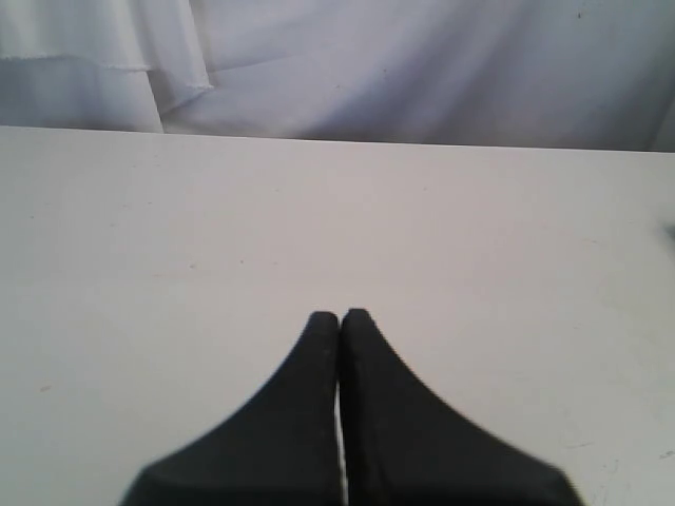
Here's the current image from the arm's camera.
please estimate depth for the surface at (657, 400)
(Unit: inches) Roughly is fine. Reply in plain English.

Relative to the camera, the surface at (657, 400) sits at a depth of 13 in.

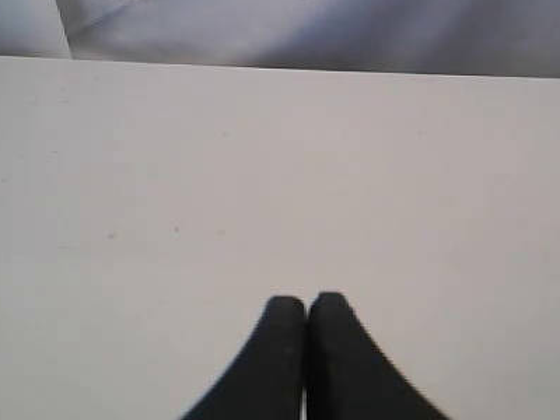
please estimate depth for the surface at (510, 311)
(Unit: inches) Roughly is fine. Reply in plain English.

Relative to the camera, the surface at (510, 311) sits at a depth of 16 in.

